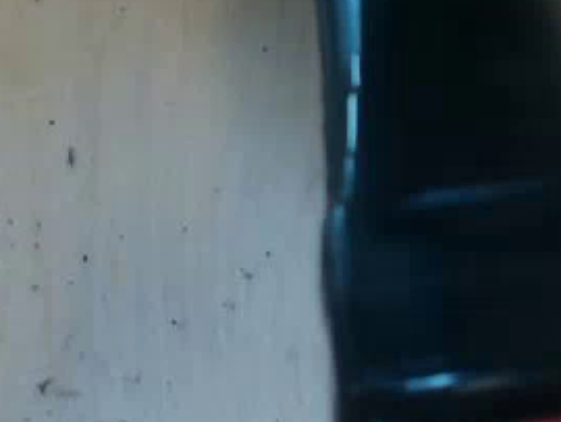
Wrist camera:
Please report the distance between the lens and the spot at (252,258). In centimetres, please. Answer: 28.4 cm
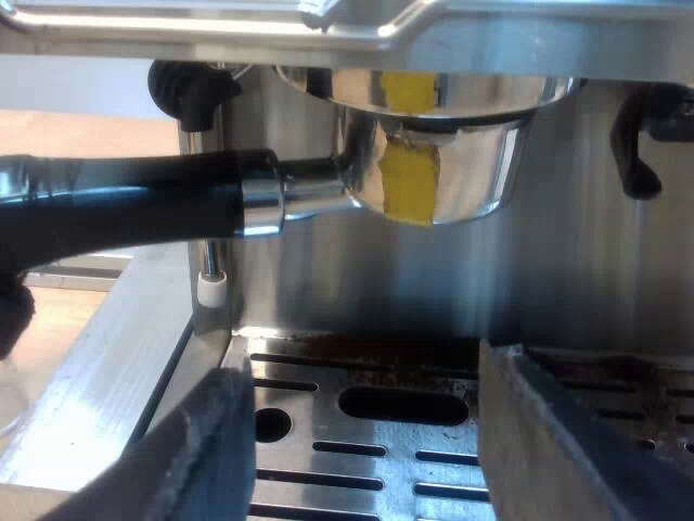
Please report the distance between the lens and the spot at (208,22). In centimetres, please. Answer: 13.8 cm
